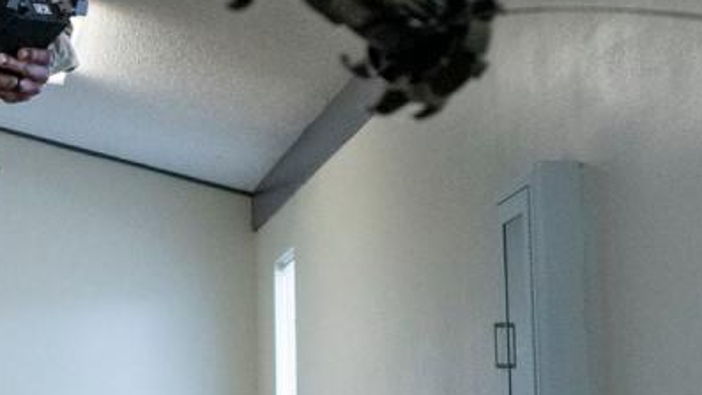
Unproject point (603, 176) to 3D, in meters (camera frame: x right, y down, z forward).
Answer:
(0.50, -0.04, 3.65)

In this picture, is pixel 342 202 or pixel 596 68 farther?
pixel 342 202

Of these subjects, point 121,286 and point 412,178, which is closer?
point 412,178

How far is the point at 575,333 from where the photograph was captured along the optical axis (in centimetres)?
372

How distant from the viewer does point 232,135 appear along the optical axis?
7.58 m

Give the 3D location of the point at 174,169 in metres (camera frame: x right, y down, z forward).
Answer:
(-0.85, -0.14, 8.76)

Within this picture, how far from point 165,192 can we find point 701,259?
597 cm

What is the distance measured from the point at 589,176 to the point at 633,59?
1.08 ft

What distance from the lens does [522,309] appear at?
3.94 metres

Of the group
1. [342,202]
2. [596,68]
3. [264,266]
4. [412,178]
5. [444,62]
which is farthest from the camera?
[264,266]

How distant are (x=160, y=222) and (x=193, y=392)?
0.85 m

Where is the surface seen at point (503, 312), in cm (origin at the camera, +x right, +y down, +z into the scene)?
(35, 27, 423)

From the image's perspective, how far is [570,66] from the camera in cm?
386

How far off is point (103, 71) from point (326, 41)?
178cm

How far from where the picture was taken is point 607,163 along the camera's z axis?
363 centimetres

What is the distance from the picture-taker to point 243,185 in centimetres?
869

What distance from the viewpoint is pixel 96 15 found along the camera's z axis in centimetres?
648

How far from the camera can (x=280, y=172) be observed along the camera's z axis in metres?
7.95

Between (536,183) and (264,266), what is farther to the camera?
(264,266)

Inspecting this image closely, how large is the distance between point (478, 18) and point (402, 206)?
464cm

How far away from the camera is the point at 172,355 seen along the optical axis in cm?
876

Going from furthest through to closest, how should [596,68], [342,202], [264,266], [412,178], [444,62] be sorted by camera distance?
[264,266]
[342,202]
[412,178]
[596,68]
[444,62]

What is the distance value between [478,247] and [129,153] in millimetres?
4360
